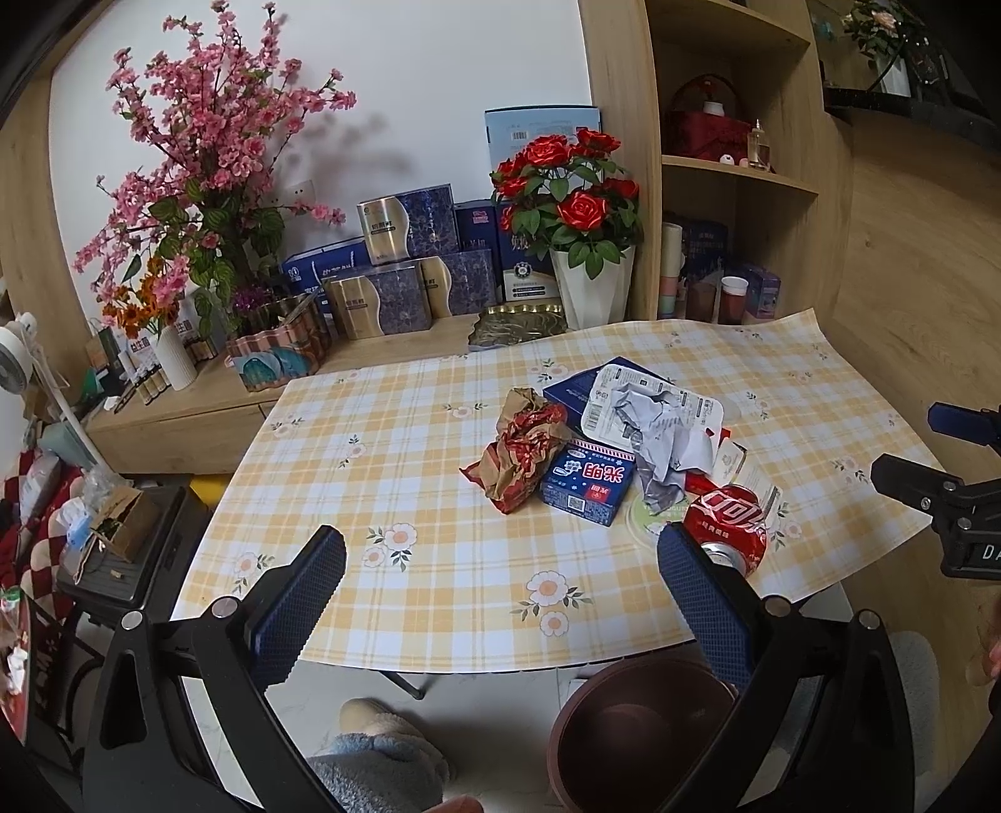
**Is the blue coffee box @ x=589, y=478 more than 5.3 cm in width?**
Yes.

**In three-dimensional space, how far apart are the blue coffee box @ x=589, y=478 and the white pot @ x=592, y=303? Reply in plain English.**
44.0 cm

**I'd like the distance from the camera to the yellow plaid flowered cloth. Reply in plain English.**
That's 35.9 cm.

